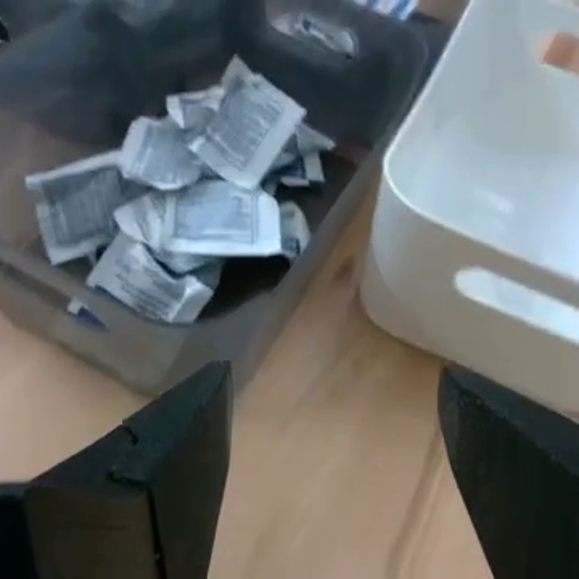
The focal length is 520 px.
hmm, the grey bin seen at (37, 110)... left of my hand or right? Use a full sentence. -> The side of the gripper that the grey bin seen at (37, 110) is on is the left.
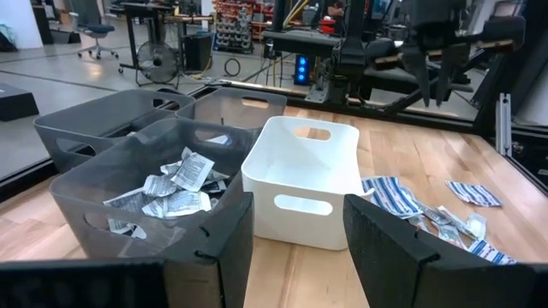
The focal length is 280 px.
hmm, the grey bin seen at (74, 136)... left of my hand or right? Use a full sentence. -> The side of the gripper that the grey bin seen at (74, 136) is on is the left.
